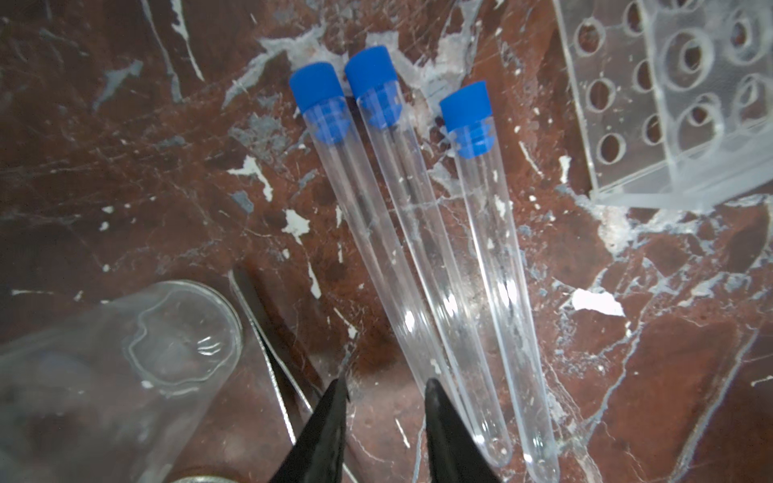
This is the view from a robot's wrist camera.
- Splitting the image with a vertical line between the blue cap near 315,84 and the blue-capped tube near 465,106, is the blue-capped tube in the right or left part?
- Right.
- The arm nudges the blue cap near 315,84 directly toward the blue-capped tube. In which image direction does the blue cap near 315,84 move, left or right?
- Right.
